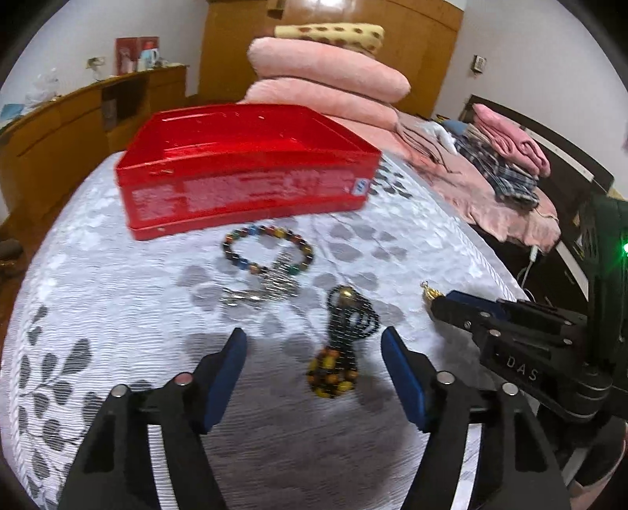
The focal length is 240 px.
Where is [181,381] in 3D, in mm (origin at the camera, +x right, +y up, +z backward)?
(-47, -40, -68)

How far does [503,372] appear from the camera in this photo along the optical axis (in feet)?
0.26

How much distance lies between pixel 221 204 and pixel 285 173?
5.8 cm

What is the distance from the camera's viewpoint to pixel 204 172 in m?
0.15

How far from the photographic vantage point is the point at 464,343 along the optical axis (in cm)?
15.9

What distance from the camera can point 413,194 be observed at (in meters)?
0.32

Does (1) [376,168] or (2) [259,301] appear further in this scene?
(1) [376,168]

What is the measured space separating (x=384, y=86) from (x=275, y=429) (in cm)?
103.2

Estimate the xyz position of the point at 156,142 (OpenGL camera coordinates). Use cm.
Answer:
(-22.4, 17.7, -25.3)

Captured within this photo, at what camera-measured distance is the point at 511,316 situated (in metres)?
0.13

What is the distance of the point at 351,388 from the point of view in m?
0.12

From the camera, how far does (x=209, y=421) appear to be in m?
0.06

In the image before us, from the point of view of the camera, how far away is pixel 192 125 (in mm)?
286

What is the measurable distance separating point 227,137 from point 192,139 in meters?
0.06

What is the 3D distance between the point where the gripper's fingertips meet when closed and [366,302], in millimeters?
53

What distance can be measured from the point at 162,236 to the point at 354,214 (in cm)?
18.9

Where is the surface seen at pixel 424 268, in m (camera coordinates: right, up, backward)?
(0.104, -0.001, -0.211)

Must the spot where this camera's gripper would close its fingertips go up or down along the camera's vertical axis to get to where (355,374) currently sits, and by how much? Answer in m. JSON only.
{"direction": "down", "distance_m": 0.021}

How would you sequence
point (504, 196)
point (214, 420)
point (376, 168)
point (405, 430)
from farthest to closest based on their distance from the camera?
point (504, 196), point (376, 168), point (405, 430), point (214, 420)

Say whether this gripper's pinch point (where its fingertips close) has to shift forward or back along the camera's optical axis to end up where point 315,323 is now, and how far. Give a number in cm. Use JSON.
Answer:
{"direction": "forward", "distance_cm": 2.2}

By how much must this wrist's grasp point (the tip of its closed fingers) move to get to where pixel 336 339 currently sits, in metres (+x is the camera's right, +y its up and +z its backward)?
(0.013, -0.008, -0.009)

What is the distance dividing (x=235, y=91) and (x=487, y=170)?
11.682 feet

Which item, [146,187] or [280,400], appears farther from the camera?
[146,187]

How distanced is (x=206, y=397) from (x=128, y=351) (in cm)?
8.8

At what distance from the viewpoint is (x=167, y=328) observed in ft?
0.41

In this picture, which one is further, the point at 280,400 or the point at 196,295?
the point at 196,295

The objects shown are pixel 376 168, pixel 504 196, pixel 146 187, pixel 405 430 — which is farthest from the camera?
pixel 504 196
